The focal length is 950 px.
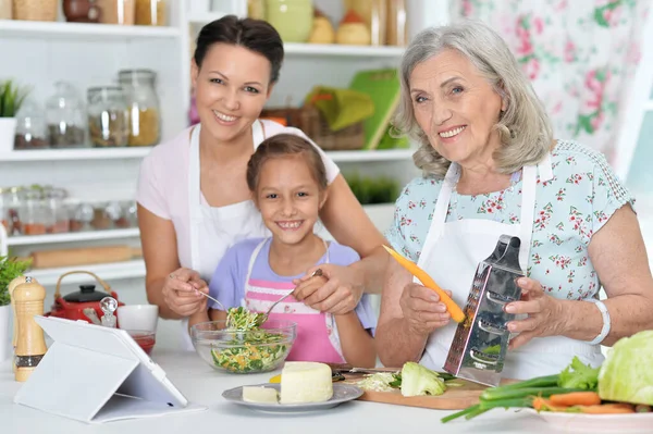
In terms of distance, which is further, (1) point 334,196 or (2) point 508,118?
(1) point 334,196

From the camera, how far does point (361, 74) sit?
14.4ft

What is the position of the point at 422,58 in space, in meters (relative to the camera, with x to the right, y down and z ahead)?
(0.21, -0.34, 2.02)

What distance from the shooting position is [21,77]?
3746 mm

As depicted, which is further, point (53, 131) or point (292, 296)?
point (53, 131)

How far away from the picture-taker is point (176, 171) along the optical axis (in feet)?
8.84

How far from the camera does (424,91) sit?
2012 millimetres

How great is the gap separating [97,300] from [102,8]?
1.64 meters

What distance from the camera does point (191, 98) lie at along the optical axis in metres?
3.69

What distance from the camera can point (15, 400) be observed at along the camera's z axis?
1829 mm

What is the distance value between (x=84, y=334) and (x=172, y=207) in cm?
95

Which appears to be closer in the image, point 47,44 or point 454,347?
point 454,347

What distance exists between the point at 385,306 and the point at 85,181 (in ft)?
6.93

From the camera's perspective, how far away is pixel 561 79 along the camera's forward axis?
12.0 feet

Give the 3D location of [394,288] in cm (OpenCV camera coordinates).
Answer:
(16, 16, 216)

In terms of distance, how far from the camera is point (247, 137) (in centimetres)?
272

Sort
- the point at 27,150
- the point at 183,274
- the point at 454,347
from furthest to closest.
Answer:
the point at 27,150 > the point at 183,274 > the point at 454,347

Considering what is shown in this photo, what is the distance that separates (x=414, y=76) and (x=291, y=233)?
642 mm

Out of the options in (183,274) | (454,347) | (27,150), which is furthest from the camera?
(27,150)

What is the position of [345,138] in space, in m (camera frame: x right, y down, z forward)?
(0.08, -0.34, 4.15)

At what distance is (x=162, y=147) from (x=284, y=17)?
4.57ft

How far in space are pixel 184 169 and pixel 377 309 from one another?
66.9 inches

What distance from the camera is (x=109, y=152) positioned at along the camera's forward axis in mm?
3611
